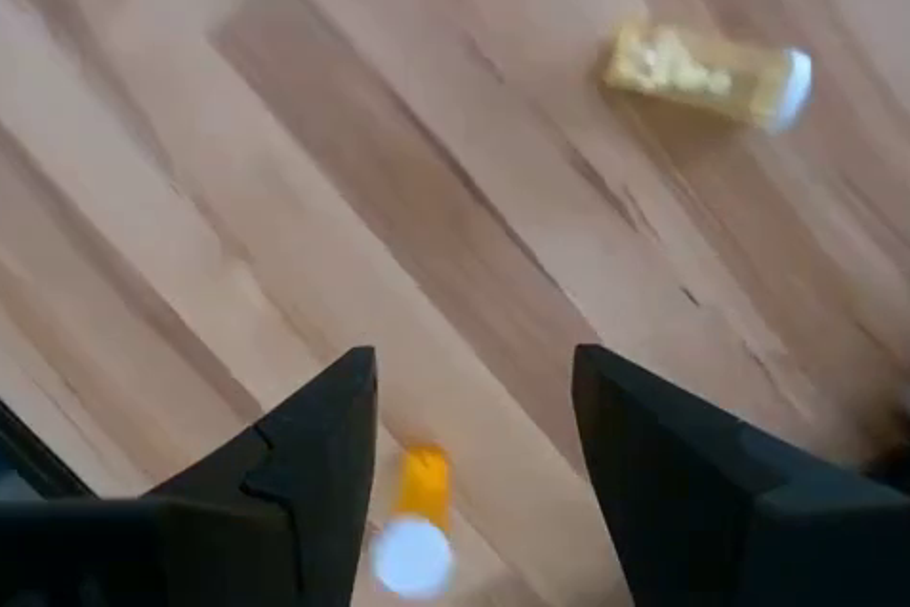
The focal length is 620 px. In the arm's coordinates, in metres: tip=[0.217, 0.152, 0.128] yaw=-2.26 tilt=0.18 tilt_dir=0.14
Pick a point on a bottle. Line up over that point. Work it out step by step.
Bottle: pixel (674, 63)
Spot straight below the gripper: (499, 227)
Error right in the image ~ 0.061 m
Error up in the image ~ 0.062 m
Image right, in the arm's axes = (cos(yaw), sin(yaw)) = (cos(-2.26), sin(-2.26)) = (-0.636, -0.772)
Image up, in the arm's axes = (-sin(yaw), cos(yaw)) = (0.772, -0.636)
Move = error right * image right + error up * image up = 0.061 * (-0.636, -0.772) + 0.062 * (0.772, -0.636) = (0.009, -0.087) m
New position = tip + move = (0.217, 0.152) + (0.009, -0.087) = (0.226, 0.065) m
Distance to move = sqrt(0.009**2 + (-0.087)**2) = 0.087 m
Lined up to begin with (within 0.02 m)? 0.087 >= 0.02, so no
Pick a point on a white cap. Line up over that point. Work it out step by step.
White cap: pixel (411, 550)
Spot straight below the gripper: (499, 227)
Error right in the image ~ -0.026 m
Error up in the image ~ -0.104 m
Image right, in the arm's axes = (cos(yaw), sin(yaw)) = (cos(-2.26), sin(-2.26)) = (-0.636, -0.772)
Image up, in the arm's axes = (-sin(yaw), cos(yaw)) = (0.772, -0.636)
Move = error right * image right + error up * image up = -0.026 * (-0.636, -0.772) + (-0.104) * (0.772, -0.636) = (-0.064, 0.086) m
New position = tip + move = (0.217, 0.152) + (-0.064, 0.086) = (0.153, 0.238) m
Distance to move = sqrt((-0.064)**2 + 0.086**2) = 0.107 m
Lined up to begin with (within 0.02 m)? 0.107 >= 0.02, so no
